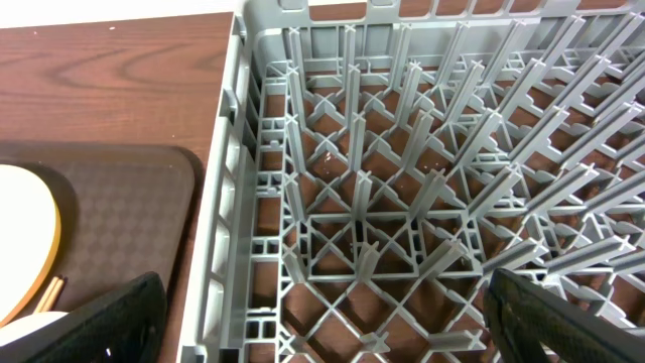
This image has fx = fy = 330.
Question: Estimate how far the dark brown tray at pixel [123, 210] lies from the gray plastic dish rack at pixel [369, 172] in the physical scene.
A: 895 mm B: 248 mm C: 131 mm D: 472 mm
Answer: B

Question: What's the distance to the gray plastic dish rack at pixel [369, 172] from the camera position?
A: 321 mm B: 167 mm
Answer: A

